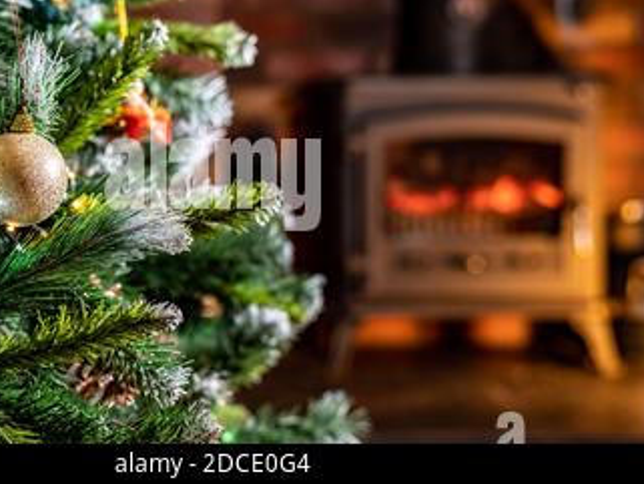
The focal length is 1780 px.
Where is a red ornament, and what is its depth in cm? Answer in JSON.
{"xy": [145, 119], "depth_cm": 140.0}
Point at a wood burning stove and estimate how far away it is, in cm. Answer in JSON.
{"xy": [474, 203], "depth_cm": 351.4}
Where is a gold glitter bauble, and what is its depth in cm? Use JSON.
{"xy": [21, 175], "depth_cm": 115.1}
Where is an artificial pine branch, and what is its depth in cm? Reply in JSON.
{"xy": [67, 338], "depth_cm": 113.6}
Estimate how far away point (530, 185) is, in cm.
353.7
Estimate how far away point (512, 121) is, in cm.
342.1
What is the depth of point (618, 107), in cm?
390.5
